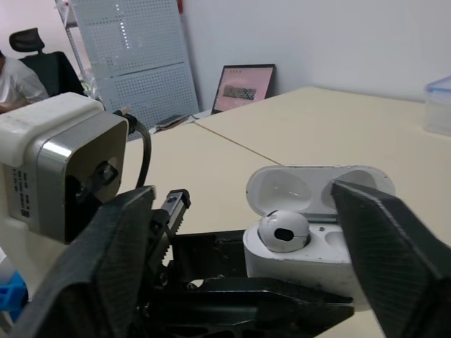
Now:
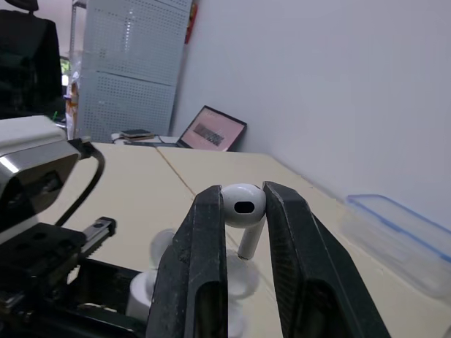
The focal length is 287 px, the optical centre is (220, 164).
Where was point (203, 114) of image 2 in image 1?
[226, 75]
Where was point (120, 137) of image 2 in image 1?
[157, 130]
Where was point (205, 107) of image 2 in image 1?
[225, 68]
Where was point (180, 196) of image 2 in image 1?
[237, 154]
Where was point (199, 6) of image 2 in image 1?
out of view
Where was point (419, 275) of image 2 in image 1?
out of view
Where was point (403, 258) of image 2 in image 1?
out of view
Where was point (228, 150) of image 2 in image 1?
[265, 97]
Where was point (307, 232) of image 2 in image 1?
on the gripper
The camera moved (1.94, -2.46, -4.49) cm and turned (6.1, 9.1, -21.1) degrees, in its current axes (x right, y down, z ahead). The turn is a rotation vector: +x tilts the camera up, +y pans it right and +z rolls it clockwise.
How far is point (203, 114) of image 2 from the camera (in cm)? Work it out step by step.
Same point in image 1: (226, 75)
Lens distortion: small
Without the rotation = (226, 75) rotated by (-6.1, -9.1, 21.1) degrees = (207, 107)
Shift in y = 107 - 114 = -7 px, too small to triangulate
Depth by eye: about 123.5 cm
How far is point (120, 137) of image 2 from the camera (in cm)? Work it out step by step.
Same point in image 1: (157, 130)
Lens distortion: small
Without the rotation = (157, 130) rotated by (-6.1, -9.1, 21.1) degrees = (121, 130)
Shift in y = 130 - 137 = -7 px, too small to triangulate
Depth by eye: about 113.6 cm
